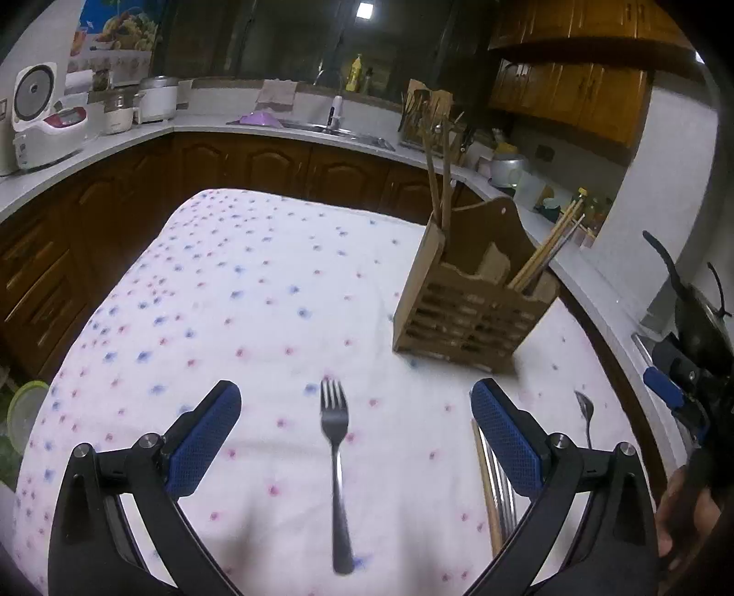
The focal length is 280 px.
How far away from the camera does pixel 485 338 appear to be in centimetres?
28.2

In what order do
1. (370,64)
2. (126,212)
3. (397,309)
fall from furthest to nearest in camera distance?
(370,64) → (126,212) → (397,309)

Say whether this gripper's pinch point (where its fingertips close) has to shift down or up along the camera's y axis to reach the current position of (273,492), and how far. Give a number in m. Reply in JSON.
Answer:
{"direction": "down", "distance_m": 0.102}

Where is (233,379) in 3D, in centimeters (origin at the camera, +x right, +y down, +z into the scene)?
(-10.5, 6.8, 22.7)

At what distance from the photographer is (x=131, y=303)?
25.0 cm

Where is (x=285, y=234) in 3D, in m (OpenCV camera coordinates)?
(-0.108, -0.106, 0.435)

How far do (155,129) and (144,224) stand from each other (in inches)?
17.97

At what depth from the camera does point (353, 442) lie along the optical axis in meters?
0.212

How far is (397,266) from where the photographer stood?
1.444ft

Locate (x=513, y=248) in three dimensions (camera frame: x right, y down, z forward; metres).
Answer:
(0.178, -0.059, 0.277)

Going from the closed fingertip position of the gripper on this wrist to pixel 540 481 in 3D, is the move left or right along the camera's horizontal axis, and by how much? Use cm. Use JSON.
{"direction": "right", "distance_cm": 5.1}

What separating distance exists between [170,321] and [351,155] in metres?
1.097

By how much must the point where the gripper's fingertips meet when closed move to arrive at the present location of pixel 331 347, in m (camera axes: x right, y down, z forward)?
(-0.022, 0.012, 0.155)

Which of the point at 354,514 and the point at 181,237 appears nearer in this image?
the point at 354,514

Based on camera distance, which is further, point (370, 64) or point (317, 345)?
point (370, 64)

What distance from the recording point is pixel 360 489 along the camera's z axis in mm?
181

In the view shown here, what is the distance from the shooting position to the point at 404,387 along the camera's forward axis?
26.8cm

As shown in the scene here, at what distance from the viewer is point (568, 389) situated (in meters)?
0.314

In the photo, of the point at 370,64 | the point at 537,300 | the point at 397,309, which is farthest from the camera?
the point at 370,64

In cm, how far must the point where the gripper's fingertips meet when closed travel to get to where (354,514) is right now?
12.6

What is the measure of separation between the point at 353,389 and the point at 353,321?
9.0cm

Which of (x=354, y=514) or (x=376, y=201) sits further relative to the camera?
(x=376, y=201)

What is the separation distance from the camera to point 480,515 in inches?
6.80

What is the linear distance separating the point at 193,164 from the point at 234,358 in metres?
1.274

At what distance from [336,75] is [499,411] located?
1834mm

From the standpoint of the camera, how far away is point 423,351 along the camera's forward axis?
302 millimetres

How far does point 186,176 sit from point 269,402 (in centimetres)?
135.8
